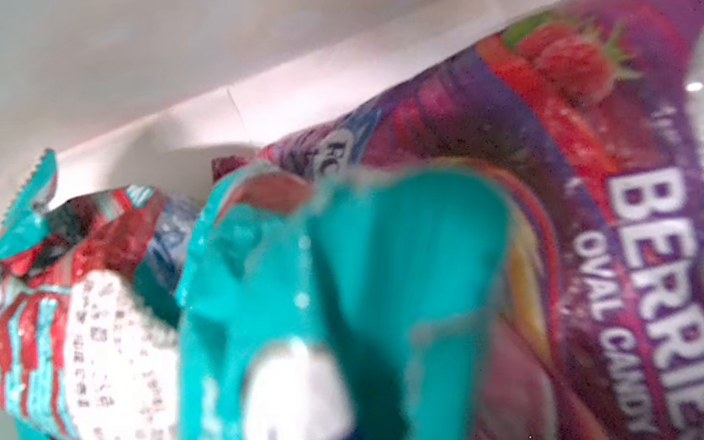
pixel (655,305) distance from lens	13.1 centimeters
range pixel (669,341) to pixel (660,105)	4.7 centimeters
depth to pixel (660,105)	12.3 centimeters
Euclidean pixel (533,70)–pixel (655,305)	5.2 centimeters
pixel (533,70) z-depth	12.7 centimeters
